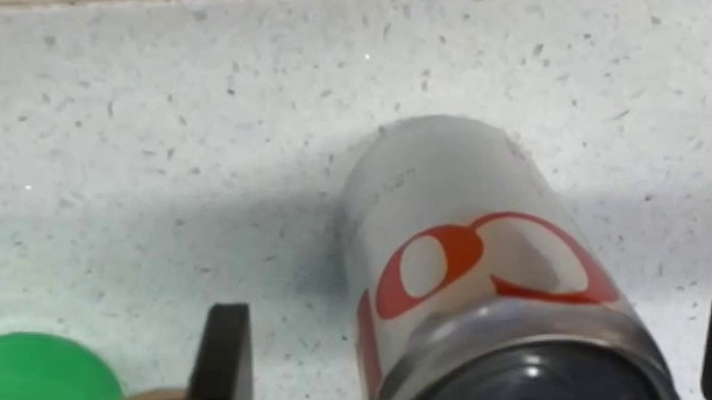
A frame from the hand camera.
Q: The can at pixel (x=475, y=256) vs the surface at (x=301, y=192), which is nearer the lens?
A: That's the can at pixel (x=475, y=256).
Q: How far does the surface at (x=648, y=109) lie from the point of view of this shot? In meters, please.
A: I'd estimate 0.240 m.
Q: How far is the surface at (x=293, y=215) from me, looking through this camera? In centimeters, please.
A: The depth is 24.4 cm.
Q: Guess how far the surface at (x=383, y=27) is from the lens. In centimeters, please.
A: Depth: 22.3 cm.
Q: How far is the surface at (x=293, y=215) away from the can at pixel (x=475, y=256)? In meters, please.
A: Best guess: 0.086 m.
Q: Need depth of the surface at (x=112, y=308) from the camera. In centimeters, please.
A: Roughly 25.1 cm.
